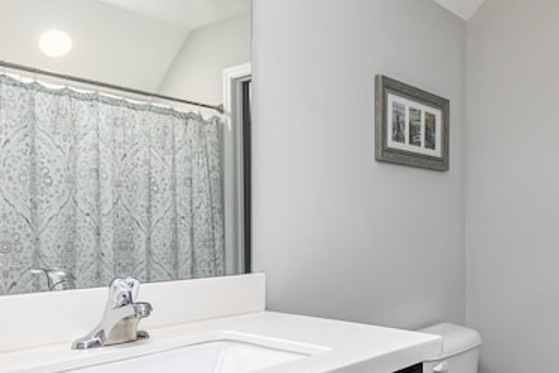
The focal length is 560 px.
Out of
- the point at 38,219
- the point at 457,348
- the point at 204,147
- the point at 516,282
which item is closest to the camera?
the point at 38,219

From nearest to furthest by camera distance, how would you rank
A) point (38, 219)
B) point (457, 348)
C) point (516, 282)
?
1. point (38, 219)
2. point (457, 348)
3. point (516, 282)

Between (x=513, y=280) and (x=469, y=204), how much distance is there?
1.26 feet

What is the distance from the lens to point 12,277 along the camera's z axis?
3.75 feet

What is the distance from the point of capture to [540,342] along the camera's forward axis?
2136 millimetres

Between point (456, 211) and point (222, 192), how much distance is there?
4.08 feet

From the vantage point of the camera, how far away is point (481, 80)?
7.83ft

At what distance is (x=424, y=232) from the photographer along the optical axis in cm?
215

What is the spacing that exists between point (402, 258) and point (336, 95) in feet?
2.18

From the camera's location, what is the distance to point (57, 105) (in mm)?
1241

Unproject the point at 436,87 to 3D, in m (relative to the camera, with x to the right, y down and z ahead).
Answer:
(0.64, -0.40, 2.24)

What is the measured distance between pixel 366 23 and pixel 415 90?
0.34 metres

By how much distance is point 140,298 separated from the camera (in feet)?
4.22

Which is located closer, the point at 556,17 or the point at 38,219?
the point at 38,219

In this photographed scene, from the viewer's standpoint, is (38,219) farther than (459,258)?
No

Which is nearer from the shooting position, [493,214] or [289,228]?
[289,228]

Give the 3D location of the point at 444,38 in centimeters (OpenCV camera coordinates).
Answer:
(69, -62, 230)

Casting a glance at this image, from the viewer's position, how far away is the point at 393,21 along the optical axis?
2045mm

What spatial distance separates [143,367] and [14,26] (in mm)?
706

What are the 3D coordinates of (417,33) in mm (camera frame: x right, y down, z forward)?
(536, -591, 2155)

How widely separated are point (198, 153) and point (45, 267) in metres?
0.47

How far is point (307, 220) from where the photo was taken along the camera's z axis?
5.57 ft

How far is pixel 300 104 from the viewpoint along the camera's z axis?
170cm
